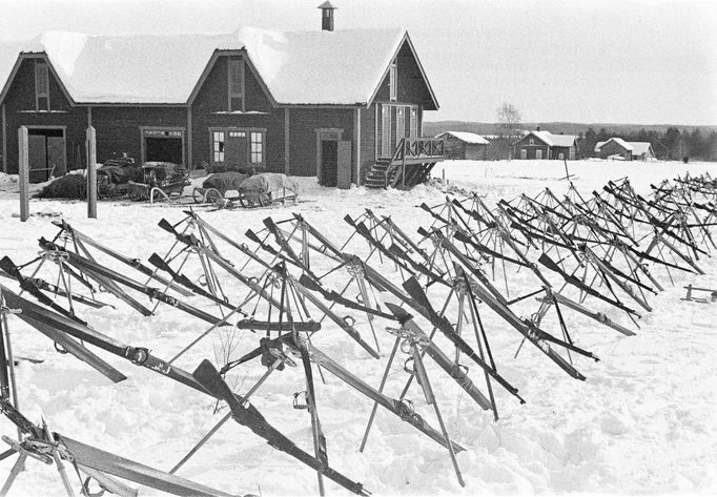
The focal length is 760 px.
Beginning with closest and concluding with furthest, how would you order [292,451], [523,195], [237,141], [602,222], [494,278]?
[292,451]
[494,278]
[523,195]
[602,222]
[237,141]

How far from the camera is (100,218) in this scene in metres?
16.1

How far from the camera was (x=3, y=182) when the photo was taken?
2642 centimetres

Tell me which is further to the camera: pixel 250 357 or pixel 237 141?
pixel 237 141

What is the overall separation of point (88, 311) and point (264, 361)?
14.2 feet

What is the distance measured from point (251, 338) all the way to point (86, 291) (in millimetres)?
2884

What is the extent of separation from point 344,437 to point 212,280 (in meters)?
4.44

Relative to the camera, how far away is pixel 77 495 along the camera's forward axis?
169 inches

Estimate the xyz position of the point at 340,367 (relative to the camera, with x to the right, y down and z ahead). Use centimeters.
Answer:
(-11, 74, 469)

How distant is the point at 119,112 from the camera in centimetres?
2717

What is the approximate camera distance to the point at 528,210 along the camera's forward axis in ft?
56.3

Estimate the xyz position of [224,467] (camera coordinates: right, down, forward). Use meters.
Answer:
(-0.87, 1.42, 4.90)

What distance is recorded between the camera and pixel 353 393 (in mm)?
6160

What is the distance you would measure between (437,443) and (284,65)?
23.5 meters

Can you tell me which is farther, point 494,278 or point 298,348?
point 494,278

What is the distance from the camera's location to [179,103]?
86.2 feet

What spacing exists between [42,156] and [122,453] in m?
25.1

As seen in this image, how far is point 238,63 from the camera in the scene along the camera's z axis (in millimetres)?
26469

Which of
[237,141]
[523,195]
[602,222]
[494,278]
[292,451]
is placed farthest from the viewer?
[237,141]

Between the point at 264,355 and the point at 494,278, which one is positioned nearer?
the point at 264,355

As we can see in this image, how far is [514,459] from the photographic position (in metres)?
5.07

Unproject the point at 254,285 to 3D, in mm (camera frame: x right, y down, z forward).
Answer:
(-924, 328, 6750)

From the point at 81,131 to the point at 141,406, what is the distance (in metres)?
23.8
